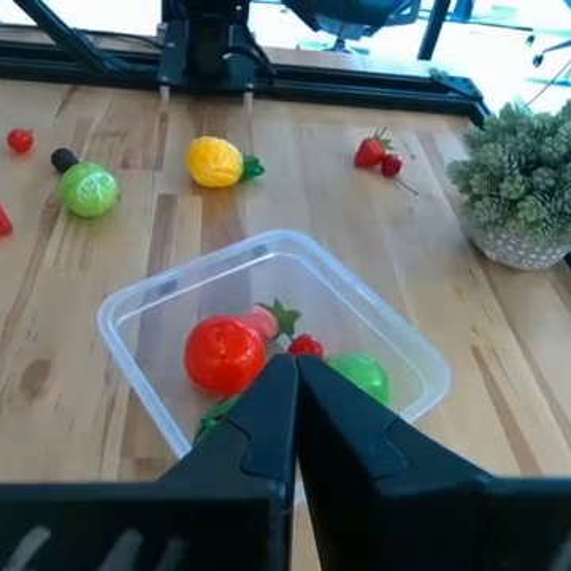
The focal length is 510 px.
Question: Which side of the image should the green ball at (88, 184) move toward to become horizontally centred? Return JSON.
Answer: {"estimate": "right"}

Question: Is the red ball at (21, 135) at a smaller or larger distance from the camera than the green fruit at (356, 365)? Say closer or farther. Return JSON.
Answer: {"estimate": "farther"}

Question: If the red ball at (21, 135) stays put, which way does the green fruit at (356, 365) go to reach it, right or left? Return JSON.
Answer: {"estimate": "left"}

Question: If the robot picked up the green fruit at (356, 365), would it need to carry it left or right to reach the red tomato at (226, 349)? Return JSON.
Answer: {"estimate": "left"}

Question: Judging by the image, which way, down or up, should the green fruit at (356, 365) go to reach the red ball at (21, 135)? Return JSON.
Answer: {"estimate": "up"}

